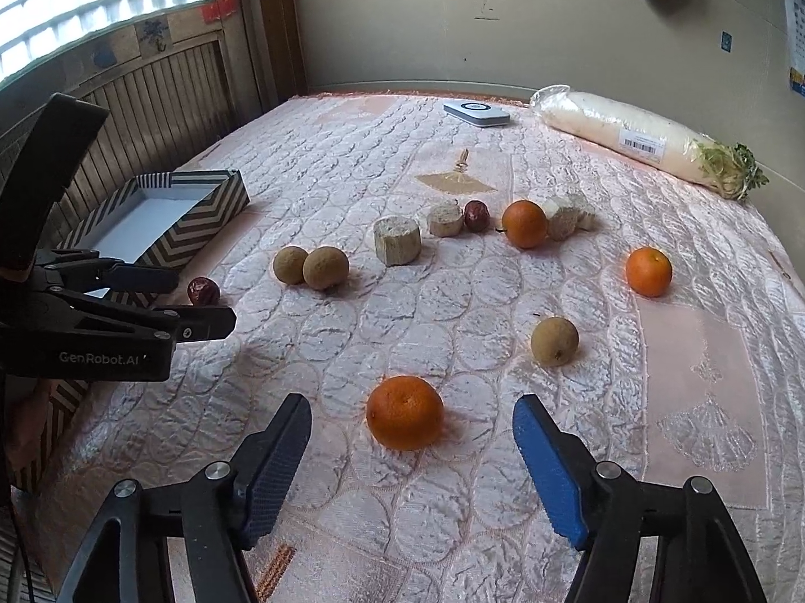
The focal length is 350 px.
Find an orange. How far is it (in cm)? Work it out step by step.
Position in the image: (404, 411)
Edge pixels: (365, 413), (444, 413)
Apparent size = 444 - 365 = 79 px
True size ~ 3.1 cm
Depth = focal length * true size / apparent size = 350 * 3.1 / 79 = 13.7 cm
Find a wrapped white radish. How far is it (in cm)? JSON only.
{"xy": [629, 139], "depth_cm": 31.7}
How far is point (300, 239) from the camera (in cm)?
24.7
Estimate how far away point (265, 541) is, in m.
0.115
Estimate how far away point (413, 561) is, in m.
0.109
